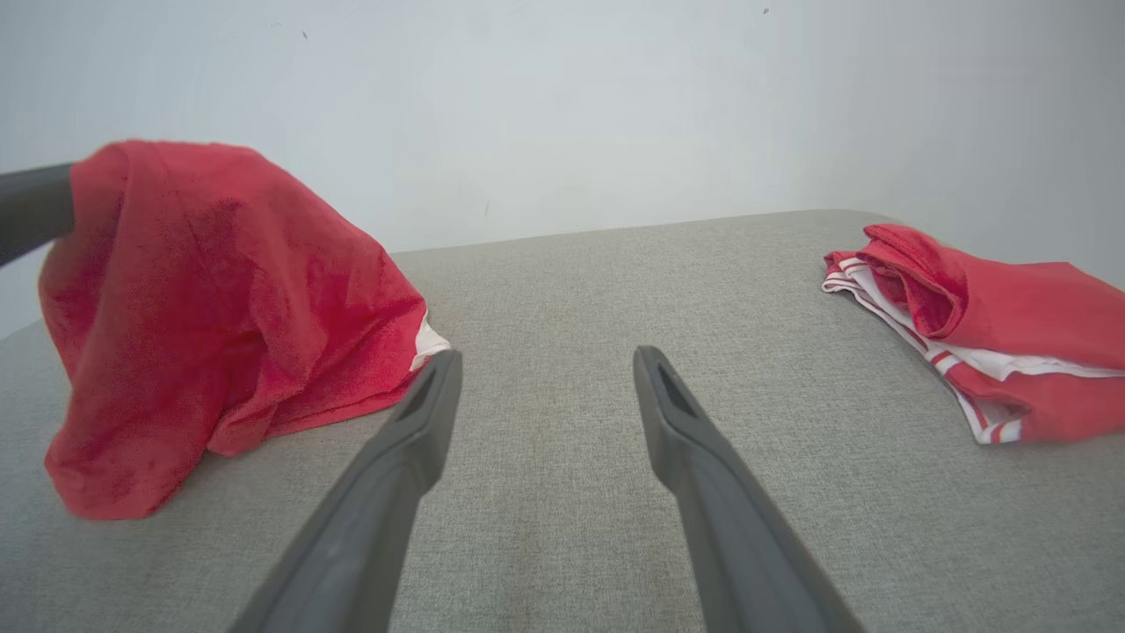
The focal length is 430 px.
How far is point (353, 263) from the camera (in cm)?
21.8
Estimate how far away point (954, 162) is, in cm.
57.6
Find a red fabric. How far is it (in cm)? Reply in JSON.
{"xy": [235, 310], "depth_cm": 20.3}
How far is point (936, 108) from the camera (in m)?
0.544
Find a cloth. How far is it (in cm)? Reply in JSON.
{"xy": [1013, 326], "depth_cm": 20.9}
